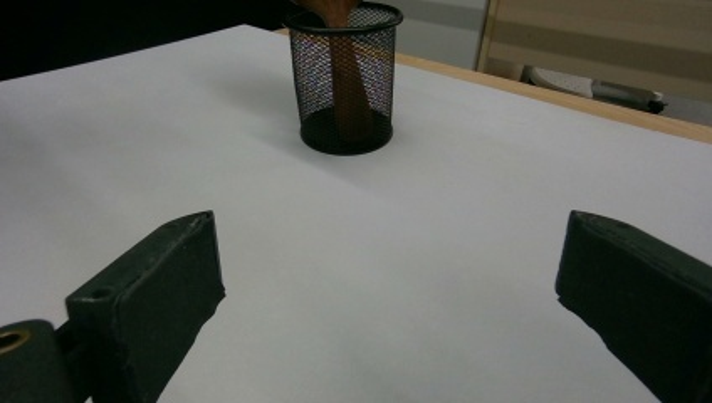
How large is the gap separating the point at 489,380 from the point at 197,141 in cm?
28.7

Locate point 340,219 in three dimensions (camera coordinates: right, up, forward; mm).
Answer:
(-10, -12, 241)

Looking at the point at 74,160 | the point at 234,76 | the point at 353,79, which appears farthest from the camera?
the point at 234,76

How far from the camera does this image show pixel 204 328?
17.8cm

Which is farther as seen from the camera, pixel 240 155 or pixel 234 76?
pixel 234 76

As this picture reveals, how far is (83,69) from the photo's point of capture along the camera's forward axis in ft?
1.522

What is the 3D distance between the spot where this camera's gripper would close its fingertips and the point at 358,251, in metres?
0.109

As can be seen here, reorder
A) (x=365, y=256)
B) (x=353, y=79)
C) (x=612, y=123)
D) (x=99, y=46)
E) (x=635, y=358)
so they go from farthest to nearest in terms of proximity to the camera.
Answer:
(x=99, y=46)
(x=612, y=123)
(x=353, y=79)
(x=365, y=256)
(x=635, y=358)

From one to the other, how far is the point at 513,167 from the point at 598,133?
4.40 inches

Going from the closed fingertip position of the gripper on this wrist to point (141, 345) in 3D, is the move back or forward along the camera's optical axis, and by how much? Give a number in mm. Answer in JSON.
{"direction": "back", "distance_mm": 51}

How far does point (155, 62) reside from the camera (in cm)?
48.3

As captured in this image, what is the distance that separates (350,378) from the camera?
159 mm

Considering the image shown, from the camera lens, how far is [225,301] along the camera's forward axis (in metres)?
0.191

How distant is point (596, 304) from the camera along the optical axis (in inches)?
3.25

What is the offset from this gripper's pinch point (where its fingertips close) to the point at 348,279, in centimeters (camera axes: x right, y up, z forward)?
(-1.3, -3.7, 9.0)

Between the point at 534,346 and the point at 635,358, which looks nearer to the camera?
the point at 635,358

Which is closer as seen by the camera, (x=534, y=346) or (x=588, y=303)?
(x=588, y=303)

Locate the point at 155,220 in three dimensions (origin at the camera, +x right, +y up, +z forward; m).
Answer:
(-0.132, -0.013, 0.240)

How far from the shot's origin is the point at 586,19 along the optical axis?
116.0 centimetres

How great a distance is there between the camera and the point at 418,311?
18.6 centimetres

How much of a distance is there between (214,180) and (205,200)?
24 millimetres

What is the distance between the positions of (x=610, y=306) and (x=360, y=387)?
4.33 inches

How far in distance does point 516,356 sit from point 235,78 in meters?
0.413

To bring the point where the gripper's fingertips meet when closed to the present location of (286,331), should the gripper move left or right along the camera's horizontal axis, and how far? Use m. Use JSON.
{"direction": "left", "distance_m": 0.042}

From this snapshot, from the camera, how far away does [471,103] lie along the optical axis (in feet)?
1.252

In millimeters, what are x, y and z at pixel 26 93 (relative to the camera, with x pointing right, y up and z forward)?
(-365, 119, 402)

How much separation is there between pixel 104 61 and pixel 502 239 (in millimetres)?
550
